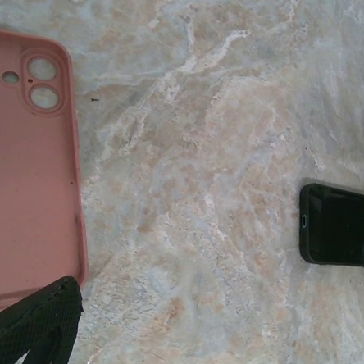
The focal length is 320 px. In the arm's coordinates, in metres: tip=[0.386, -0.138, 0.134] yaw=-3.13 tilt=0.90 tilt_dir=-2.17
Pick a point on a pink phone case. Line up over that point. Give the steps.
Pink phone case: pixel (17, 165)
Going straight down, the gripper lands at: (113, 274)
Gap right in the image ≈ -0.057 m
Gap up in the image ≈ 0.060 m
Image right, in the arm's axes = (cos(yaw), sin(yaw)) = (cos(-3.13), sin(-3.13)) = (-1.000, -0.012)
Image up, in the arm's axes = (-sin(yaw), cos(yaw)) = (0.012, -1.000)
Move = gap right × image right + gap up × image up = -0.057 × (-1.000, -0.012) + 0.060 × (0.012, -1.000) = (0.058, -0.059) m
Target = tip + move = (0.386, -0.138) + (0.058, -0.059) = (0.444, -0.197) m
Length of the move = √(0.058² + (-0.059)²) = 0.083 m
Lined up before the move (within 0.02 m)? 0.083 ≥ 0.02, so no
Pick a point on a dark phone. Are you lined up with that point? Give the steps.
Dark phone: pixel (348, 227)
Going straight down, the gripper lands at: (113, 274)
Gap right in the image ≈ 0.222 m
Gap up in the image ≈ 0.036 m
Image right, in the arm's axes = (cos(yaw), sin(yaw)) = (cos(-3.13), sin(-3.13)) = (-1.000, -0.012)
Image up, in the arm's axes = (-sin(yaw), cos(yaw)) = (0.012, -1.000)
Move = gap right × image right + gap up × image up = 0.222 × (-1.000, -0.012) + 0.036 × (0.012, -1.000) = (-0.222, -0.039) m
Target = tip + move = (0.386, -0.138) + (-0.222, -0.039) = (0.164, -0.177) m
Length of the move = √((-0.222)² + (-0.039)²) = 0.225 m
Lined up (within 0.02 m)? 0.225 ≥ 0.02, so no
